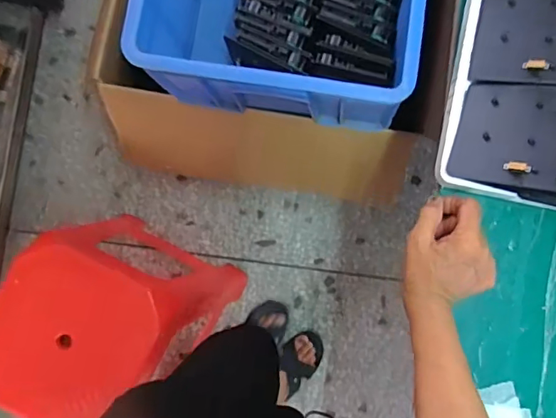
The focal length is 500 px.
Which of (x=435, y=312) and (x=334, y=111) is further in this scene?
(x=334, y=111)

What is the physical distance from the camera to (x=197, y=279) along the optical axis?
1287 mm

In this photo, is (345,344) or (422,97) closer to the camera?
(422,97)

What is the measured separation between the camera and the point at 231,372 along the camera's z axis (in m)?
1.19

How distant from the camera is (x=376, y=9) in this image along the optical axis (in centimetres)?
67.7

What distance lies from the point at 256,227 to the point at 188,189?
7.84 inches

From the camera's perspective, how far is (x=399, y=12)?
67.0 cm

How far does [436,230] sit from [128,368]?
58.5 cm

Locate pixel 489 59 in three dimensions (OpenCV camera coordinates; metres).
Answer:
(0.227, -0.158, 0.512)

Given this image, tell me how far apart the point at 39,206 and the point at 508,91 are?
120.2 centimetres

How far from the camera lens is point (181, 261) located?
4.253 feet

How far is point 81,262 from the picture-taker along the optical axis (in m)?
0.86

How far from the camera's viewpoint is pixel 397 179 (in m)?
0.87

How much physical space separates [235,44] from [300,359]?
78.9 cm

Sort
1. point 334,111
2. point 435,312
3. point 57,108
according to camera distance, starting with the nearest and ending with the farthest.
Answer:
point 435,312 < point 334,111 < point 57,108

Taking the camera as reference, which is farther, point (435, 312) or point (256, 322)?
point (256, 322)

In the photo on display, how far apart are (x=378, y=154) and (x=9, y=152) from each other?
32.49 inches

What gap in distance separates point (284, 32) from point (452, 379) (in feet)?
1.60

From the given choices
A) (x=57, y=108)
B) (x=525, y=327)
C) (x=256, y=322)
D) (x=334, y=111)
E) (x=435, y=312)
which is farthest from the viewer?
(x=57, y=108)

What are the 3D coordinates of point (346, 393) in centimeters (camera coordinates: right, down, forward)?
(17.8, 46.4, 126.0)

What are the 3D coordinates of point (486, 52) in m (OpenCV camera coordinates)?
(0.224, -0.167, 0.515)

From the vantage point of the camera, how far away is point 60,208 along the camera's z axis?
1339mm

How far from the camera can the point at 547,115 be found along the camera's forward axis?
468 millimetres
